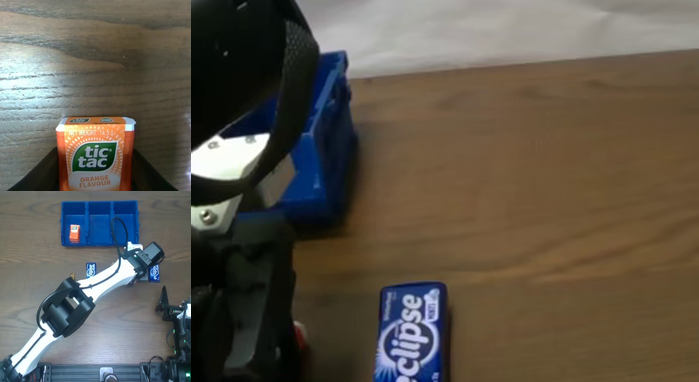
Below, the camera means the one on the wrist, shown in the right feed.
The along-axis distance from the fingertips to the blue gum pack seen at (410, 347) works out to 10 cm.
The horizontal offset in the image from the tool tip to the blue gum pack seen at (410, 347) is 3 cm to the left.
